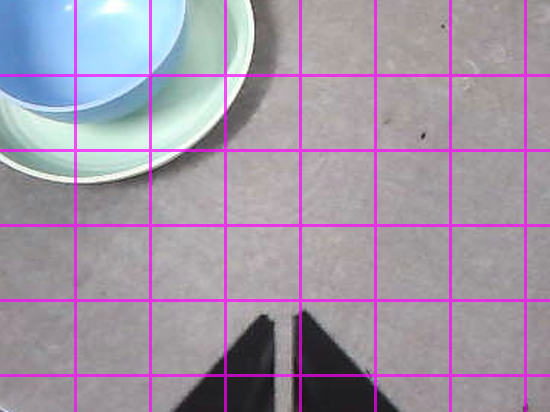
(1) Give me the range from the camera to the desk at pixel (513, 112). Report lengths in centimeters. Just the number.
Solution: 42.6
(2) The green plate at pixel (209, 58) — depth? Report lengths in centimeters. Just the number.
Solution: 45.4
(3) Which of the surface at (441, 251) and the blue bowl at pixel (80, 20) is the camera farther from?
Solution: blue bowl at pixel (80, 20)
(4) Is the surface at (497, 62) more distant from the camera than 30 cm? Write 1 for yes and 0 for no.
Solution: 1
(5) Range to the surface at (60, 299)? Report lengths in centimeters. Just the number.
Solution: 41.7
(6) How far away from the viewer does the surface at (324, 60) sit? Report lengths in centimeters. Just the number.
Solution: 45.6
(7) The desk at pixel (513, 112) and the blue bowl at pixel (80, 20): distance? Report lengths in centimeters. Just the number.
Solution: 29.2
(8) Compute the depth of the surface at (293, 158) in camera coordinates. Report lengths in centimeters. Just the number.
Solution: 43.2
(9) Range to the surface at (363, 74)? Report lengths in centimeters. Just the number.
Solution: 44.8
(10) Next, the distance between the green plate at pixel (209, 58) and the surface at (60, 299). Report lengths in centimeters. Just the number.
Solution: 17.9
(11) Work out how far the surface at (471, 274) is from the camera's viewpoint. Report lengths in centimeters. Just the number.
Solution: 39.4
